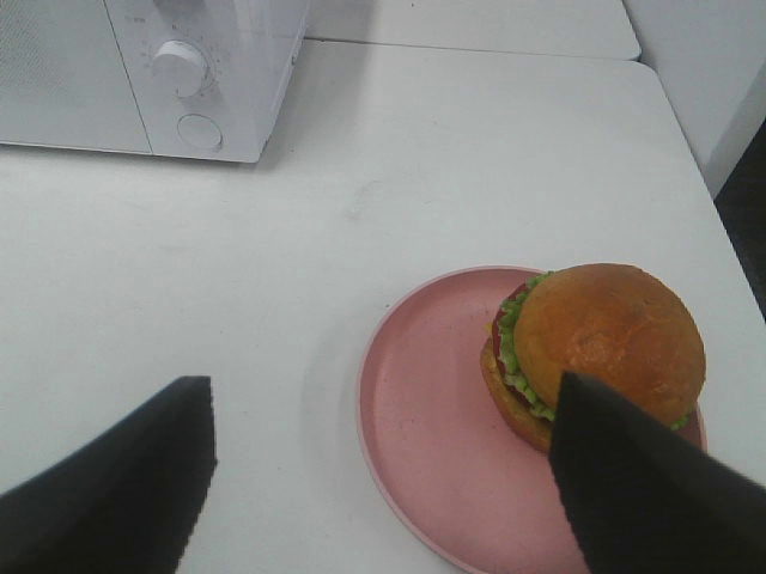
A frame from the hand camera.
- gap between jaw tips and the burger?
1) 212 mm
2) 112 mm
- 1) 212 mm
- gap between jaw tips and the pink plate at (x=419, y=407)?
1) 271 mm
2) 131 mm
- 1) 271 mm
